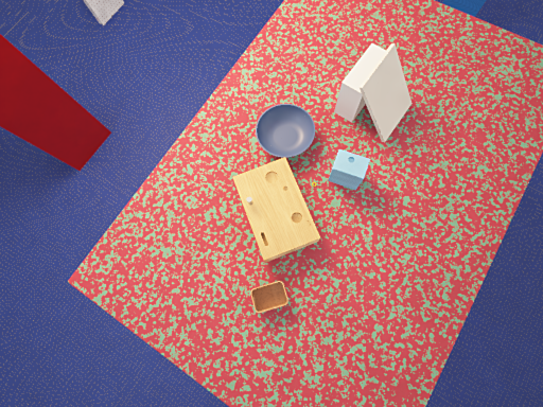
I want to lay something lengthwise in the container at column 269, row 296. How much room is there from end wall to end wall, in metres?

0.06

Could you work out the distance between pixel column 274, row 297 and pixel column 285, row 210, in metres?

0.18

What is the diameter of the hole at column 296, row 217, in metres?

0.02

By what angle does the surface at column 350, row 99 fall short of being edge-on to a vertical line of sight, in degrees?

0

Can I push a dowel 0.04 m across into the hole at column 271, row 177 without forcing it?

No.

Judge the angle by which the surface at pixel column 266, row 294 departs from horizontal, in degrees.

1

